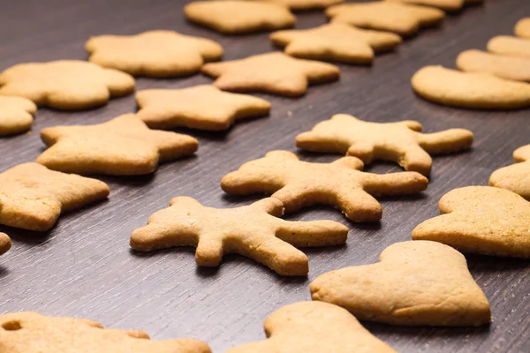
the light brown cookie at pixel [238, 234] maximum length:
7 cm.
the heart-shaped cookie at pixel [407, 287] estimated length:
5 cm.
